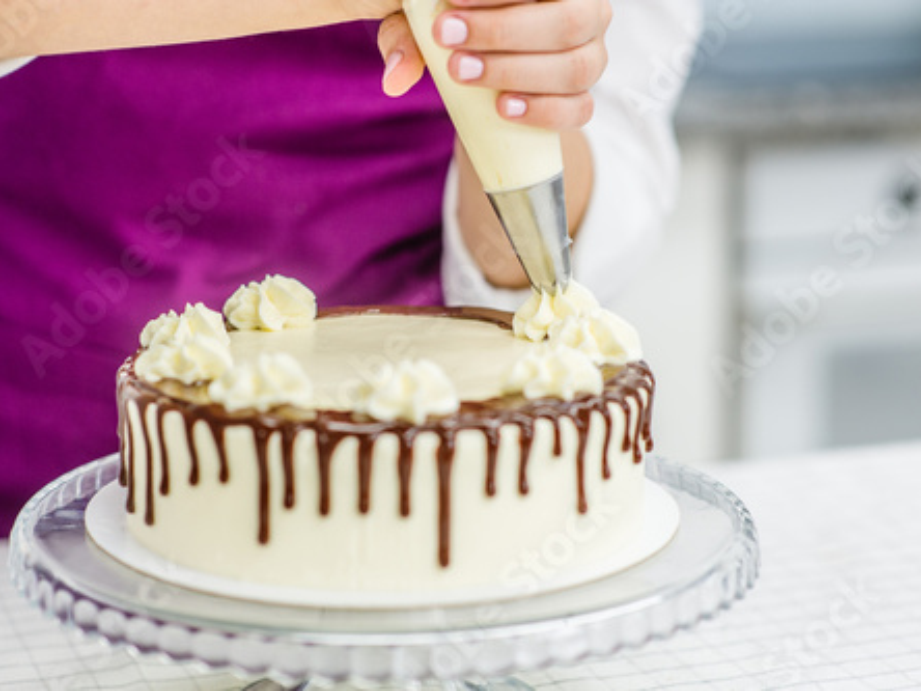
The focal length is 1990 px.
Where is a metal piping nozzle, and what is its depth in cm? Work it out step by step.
Pixel: (538, 231)
Edge pixels: (525, 187), (554, 291)
Size in pixels = √((554 - 525)² + (291 - 187)²) = 108 px
Physical size ≈ 4.7 cm
Depth = focal length × physical size / size in pixels = 1990 × 4.7 / 108 = 86.6 cm
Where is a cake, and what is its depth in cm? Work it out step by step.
Pixel: (386, 443)
Edge pixels: (121, 443), (648, 443)
Size in pixels = 648 - 121 = 527 px
Physical size ≈ 21.2 cm
Depth = focal length × physical size / size in pixels = 1990 × 21.2 / 527 = 80.1 cm
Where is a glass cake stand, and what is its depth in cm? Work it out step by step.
Pixel: (388, 636)
Edge pixels: (34, 598), (749, 586)
Size in pixels = √((749 - 34)² + (598 - 586)²) = 715 px
Physical size ≈ 27.2 cm
Depth = focal length × physical size / size in pixels = 1990 × 27.2 / 715 = 75.7 cm
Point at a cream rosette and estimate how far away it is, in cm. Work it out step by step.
Pixel: (264, 384)
Edge pixels: (208, 389), (310, 380)
Size in pixels = √((310 - 208)² + (389 - 380)²) = 102 px
Physical size ≈ 4.0 cm
Depth = focal length × physical size / size in pixels = 1990 × 4.0 / 102 = 78.0 cm
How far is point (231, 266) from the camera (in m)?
1.132
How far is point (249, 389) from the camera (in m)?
0.788
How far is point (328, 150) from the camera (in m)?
1.126
